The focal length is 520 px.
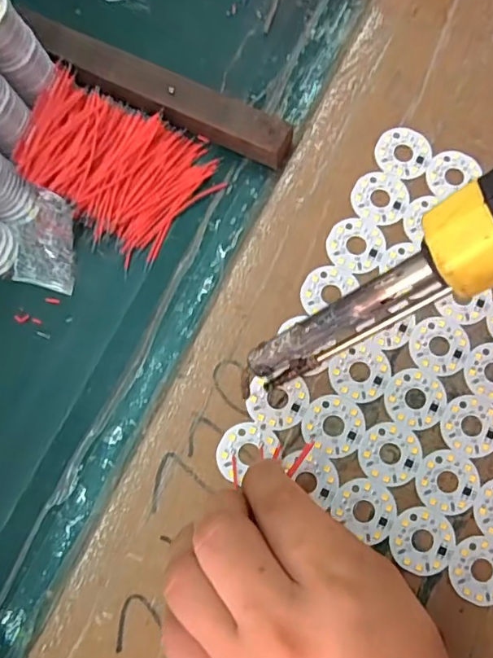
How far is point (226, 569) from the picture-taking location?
16.9 cm

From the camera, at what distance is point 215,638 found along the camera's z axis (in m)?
0.165

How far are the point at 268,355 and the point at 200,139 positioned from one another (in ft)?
0.504

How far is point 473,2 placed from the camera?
0.333m

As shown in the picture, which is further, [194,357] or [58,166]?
[58,166]

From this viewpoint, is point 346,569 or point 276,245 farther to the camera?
point 276,245

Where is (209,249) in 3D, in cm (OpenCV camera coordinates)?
(-1.8, -4.0, 28.9)

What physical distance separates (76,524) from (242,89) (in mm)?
252

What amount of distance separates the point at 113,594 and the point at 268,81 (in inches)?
11.31

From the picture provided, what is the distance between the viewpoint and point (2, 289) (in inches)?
11.38

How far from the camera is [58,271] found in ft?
0.941

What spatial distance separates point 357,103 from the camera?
309mm

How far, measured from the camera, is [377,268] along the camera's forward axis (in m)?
0.276

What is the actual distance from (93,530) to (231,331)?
11.7 centimetres

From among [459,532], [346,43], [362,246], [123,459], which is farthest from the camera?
[346,43]

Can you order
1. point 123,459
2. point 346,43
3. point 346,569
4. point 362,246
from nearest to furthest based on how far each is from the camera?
point 346,569, point 123,459, point 362,246, point 346,43

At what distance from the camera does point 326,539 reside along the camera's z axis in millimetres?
171

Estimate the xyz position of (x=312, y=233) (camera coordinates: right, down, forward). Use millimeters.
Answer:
(36, -49, 284)

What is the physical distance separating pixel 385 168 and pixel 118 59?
0.154 meters

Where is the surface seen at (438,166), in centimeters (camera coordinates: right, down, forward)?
(10.7, -8.8, 29.4)

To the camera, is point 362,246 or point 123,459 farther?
point 362,246

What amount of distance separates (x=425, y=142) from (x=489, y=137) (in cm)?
3.7

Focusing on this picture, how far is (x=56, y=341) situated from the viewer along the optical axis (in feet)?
0.913
